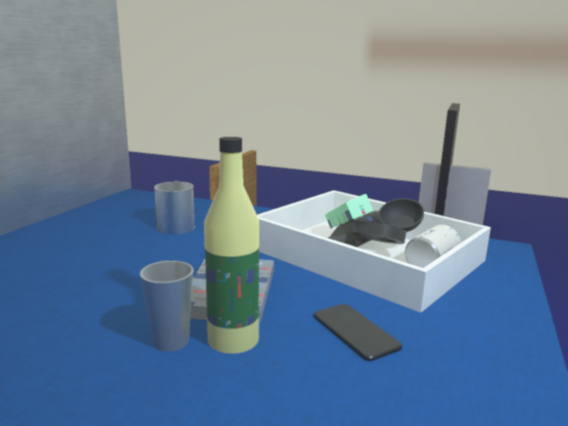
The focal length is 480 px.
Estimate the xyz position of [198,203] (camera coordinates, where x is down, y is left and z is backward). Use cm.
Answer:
(-2.7, 24.4, -136.8)

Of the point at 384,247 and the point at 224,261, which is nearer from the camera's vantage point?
the point at 224,261

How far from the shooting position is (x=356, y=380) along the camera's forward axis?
24.98 inches

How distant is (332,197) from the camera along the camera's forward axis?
1.23 meters

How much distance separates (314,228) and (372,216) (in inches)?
6.14

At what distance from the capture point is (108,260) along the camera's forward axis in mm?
982

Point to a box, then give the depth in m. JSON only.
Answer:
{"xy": [349, 211], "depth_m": 0.945}

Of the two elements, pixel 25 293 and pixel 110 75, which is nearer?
pixel 25 293

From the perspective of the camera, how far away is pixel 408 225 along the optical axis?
3.401 feet

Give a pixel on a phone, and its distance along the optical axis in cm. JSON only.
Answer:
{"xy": [358, 332], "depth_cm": 73.0}

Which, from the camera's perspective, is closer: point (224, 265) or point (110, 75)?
point (224, 265)

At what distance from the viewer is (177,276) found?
27.99 inches

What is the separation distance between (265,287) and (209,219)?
236 mm

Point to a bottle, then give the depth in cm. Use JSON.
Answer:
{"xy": [232, 258], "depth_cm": 64.0}

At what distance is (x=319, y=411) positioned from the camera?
577mm

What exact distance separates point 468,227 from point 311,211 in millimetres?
361

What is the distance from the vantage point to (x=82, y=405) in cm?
57.9

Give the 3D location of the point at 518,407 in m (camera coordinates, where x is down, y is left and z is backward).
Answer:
(0.239, -0.289, -0.591)

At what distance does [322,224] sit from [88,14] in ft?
2.70

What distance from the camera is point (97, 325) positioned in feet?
2.46
